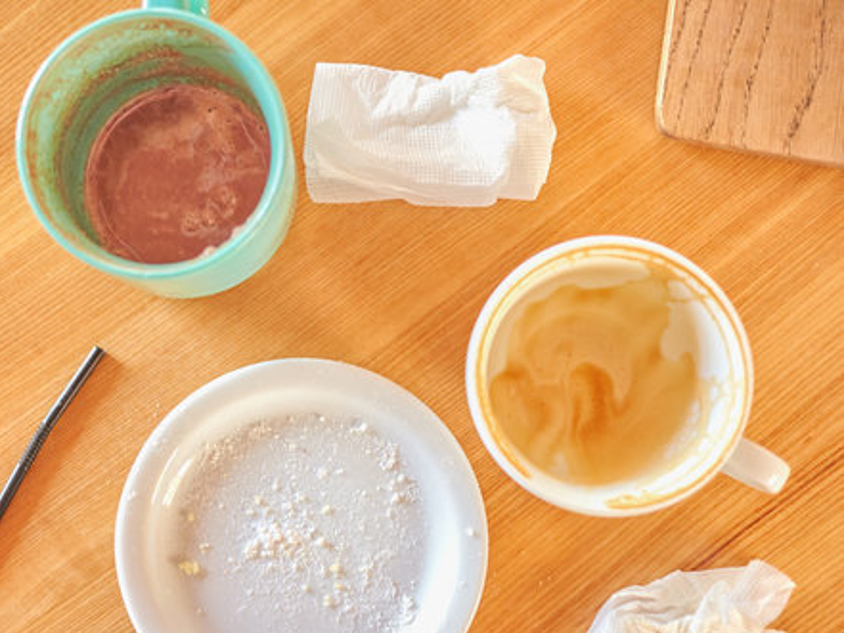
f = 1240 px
the dirty cup at pixel <615, 379> width (real):
10cm
grip width for the white ceramic cup at pixel <693, 337>:
9cm
measured distance the white ceramic cup at pixel <693, 337> to the white tissue at pixel <429, 134>:
12cm
